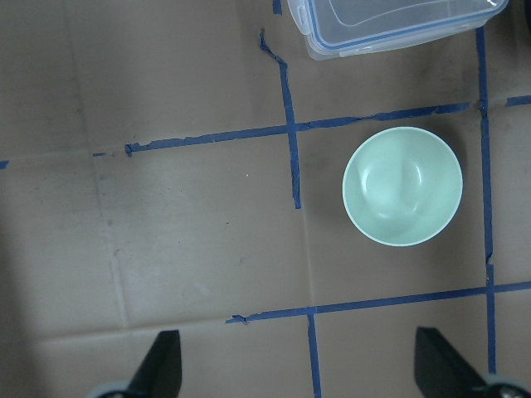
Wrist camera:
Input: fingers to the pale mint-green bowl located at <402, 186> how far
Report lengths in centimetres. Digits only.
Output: 36.5
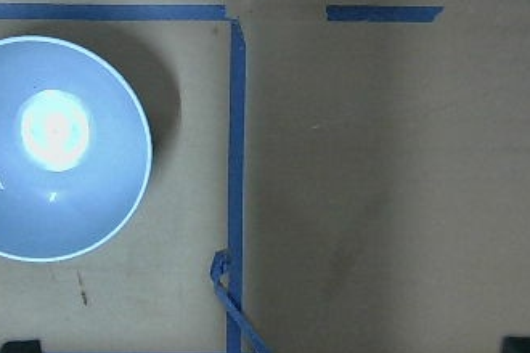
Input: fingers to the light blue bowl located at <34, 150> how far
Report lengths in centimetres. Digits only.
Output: 35.6
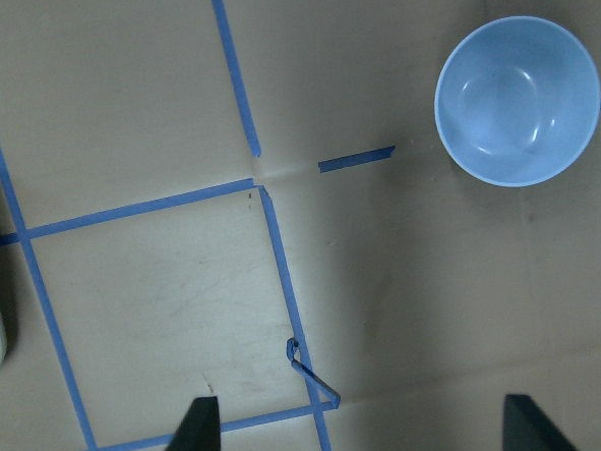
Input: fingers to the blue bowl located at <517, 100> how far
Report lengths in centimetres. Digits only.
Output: 35.6
